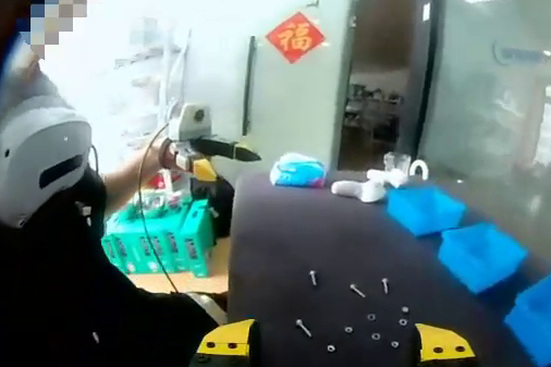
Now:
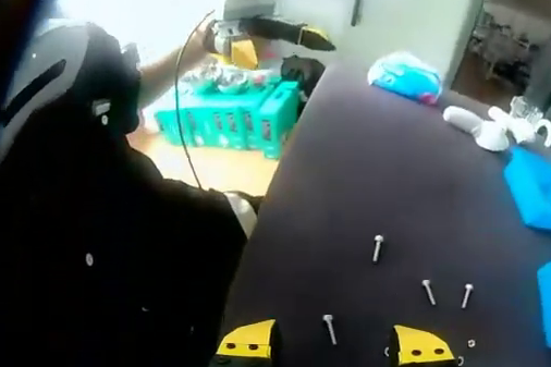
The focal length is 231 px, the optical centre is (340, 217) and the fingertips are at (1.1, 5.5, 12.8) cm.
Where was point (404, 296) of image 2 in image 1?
[343, 297]
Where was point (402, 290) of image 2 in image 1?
[339, 294]
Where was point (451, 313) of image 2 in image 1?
[379, 298]
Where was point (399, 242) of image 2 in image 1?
[325, 271]
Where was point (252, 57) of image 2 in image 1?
[211, 171]
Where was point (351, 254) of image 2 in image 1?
[297, 285]
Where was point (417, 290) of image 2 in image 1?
[349, 292]
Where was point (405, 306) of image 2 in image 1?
[346, 302]
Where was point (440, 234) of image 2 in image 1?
[351, 260]
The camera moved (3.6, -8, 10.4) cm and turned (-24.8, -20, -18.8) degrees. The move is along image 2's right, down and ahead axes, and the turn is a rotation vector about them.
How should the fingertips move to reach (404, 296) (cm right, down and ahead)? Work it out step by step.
Match in image 1: (343, 297)
Lens distortion: small
Corrected for the turn = (343, 297) rotated by (24.8, 20, 18.8) degrees = (415, 206)
Disparity in y = 206 - 296 = -90 px
Pixels from centre = 206 - 217 = -11 px
Depth = (focal length * move down - pixels from centre * move ahead) / disparity = (231 * (-8) - (-11) * 10.4) / (-90) = (-1848 - (-114.4)) / (-90) = -1733.6 / (-90) = 19.3 cm
Right of the camera ≈ 5.7 cm
Down from the camera ≈ 7.0 cm
From the fingertips = (right, down, depth) - fingertips = (5.7, 7.0, 19.3) - (1.1, 5.5, 12.8) = (4.6, 1.5, 6.5) cm
Is that point where the fingertips would close? no
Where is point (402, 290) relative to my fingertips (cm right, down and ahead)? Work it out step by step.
Match in image 1: (339, 294)
Lens distortion: small
Corrected for the turn = (339, 294) rotated by (24.8, 20, 18.8) degrees = (412, 202)
Disparity in y = 202 - 290 = -88 px
Pixels from centre = 202 - 217 = -15 px
Depth = (focal length * move down - pixels from centre * move ahead) / disparity = (231 * (-8) - (-15) * 10.4) / (-88) = (-1848 - (-156)) / (-88) = -1692 / (-88) = 19.2 cm
Right of the camera ≈ 5.4 cm
Down from the camera ≈ 6.4 cm
From the fingertips = (right, down, depth) - fingertips = (5.4, 6.4, 19.2) - (1.1, 5.5, 12.8) = (4.3, 0.9, 6.4) cm
Is that point where the fingertips would close? no
